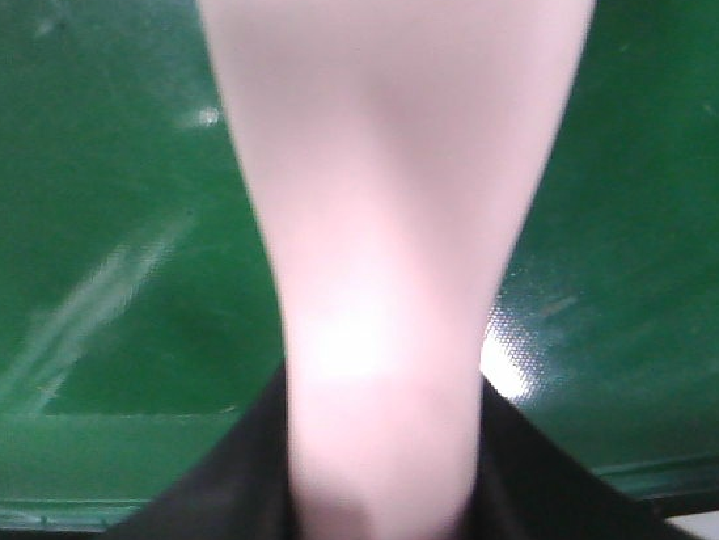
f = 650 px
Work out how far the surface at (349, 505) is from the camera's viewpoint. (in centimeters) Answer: 8.0 cm, roughly.
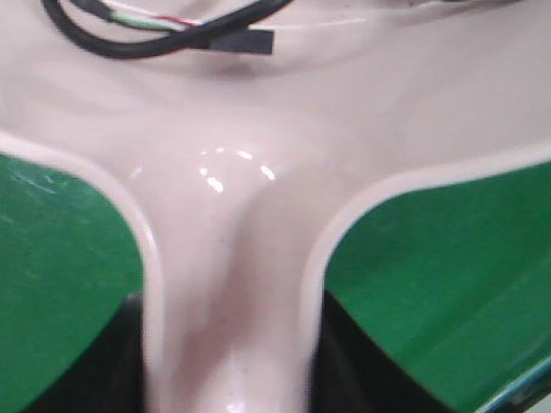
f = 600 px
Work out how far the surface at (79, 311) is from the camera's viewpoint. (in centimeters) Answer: 21.7 cm, roughly.
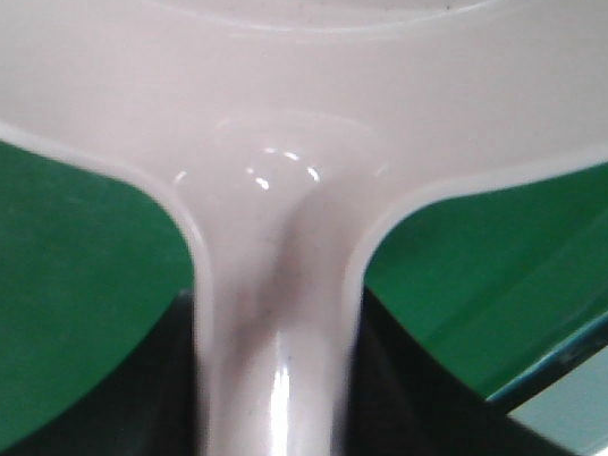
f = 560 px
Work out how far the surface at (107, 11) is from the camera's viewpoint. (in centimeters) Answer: 13.9 cm, roughly.
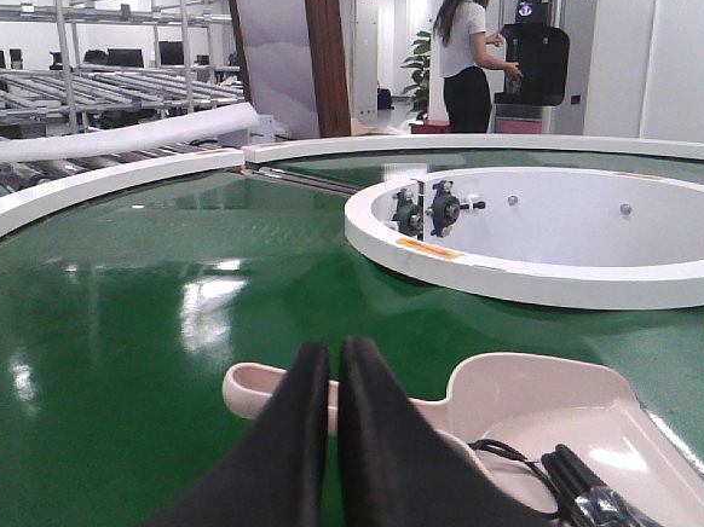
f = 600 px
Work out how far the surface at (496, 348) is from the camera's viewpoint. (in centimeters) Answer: 54.0 cm, roughly.
